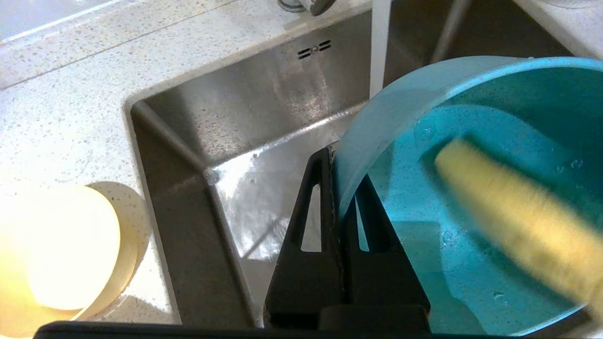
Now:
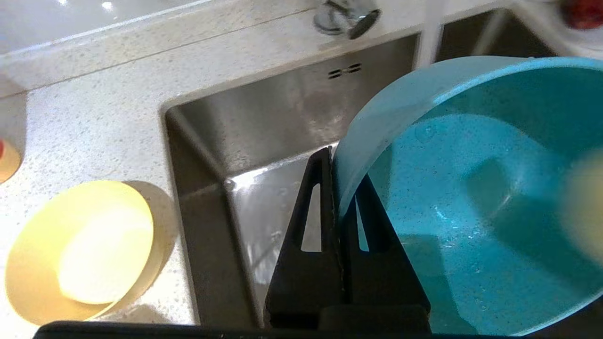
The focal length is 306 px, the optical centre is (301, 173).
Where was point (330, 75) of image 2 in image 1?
[299, 55]
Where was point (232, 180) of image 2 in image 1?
[214, 170]
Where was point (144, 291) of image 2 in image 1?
[120, 292]
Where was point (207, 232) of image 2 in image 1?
[187, 226]
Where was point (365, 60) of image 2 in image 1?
[334, 36]
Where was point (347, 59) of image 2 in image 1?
[315, 37]
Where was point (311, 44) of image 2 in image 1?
[276, 24]
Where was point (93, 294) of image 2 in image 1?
[70, 300]
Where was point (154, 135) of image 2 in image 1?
[120, 133]
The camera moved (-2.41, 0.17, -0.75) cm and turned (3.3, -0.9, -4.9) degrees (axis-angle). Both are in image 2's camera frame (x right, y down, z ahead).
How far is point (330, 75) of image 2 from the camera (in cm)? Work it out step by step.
Match in image 1: (299, 55)
Lens distortion: small
Corrected for the turn = (299, 55) rotated by (-3.3, 0.9, 4.9) degrees = (313, 75)
Parallax in x = 313 - 330 = -17 px
Pixels from centre = 313 - 301 = 12 px
Depth = (focal length * move right - pixels from centre * move ahead) / parallax = (306 * (-2.41) - 12 * (-0.75)) / (-17) = (-737.46 - (-9)) / (-17) = -728.46 / (-17) = 42.9 cm
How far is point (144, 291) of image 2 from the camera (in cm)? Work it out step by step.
Match in image 1: (120, 292)
Lens distortion: small
Corrected for the turn = (120, 292) rotated by (-3.3, 0.9, 4.9) degrees = (112, 295)
Parallax in x = 112 - 144 = -32 px
Pixels from centre = 112 - 301 = -189 px
Depth = (focal length * move right - pixels from centre * move ahead) / parallax = (306 * (-2.41) - (-189) * (-0.75)) / (-32) = (-737.46 - 141.75) / (-32) = -879.21 / (-32) = 27.5 cm
